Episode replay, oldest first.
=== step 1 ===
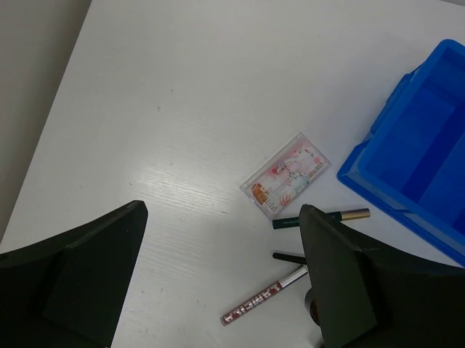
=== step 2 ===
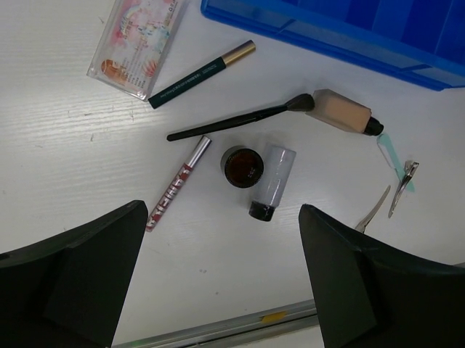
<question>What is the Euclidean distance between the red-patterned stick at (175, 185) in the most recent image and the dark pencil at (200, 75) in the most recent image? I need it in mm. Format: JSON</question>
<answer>{"value_mm": 126}</answer>
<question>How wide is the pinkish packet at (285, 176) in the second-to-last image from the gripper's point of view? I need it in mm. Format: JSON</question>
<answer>{"value_mm": 61}</answer>
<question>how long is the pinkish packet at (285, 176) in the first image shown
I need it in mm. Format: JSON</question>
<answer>{"value_mm": 113}</answer>
